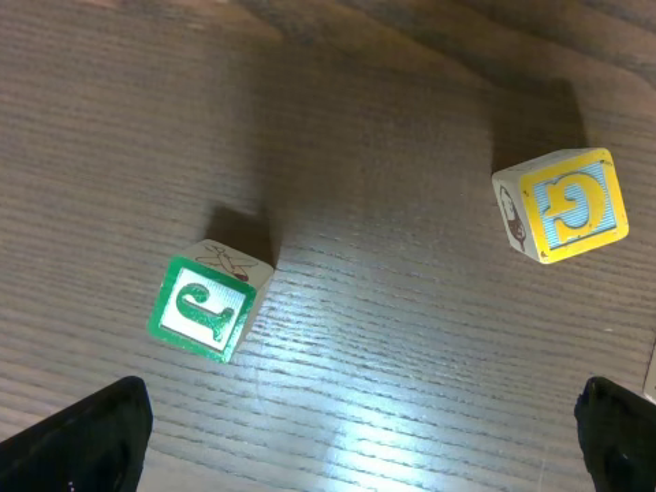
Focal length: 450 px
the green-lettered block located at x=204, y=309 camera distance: 14.9 cm
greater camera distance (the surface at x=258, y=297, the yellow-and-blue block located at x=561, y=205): The surface at x=258, y=297
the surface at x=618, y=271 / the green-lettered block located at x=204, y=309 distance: 15.6 cm
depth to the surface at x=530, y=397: 17.7 cm
